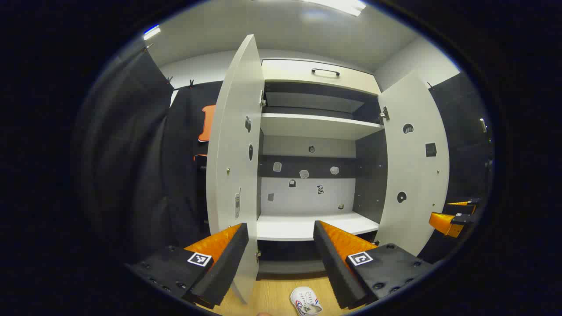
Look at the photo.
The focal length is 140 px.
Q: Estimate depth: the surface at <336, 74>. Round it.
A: 48 cm
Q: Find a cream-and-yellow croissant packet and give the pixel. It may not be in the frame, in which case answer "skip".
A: skip
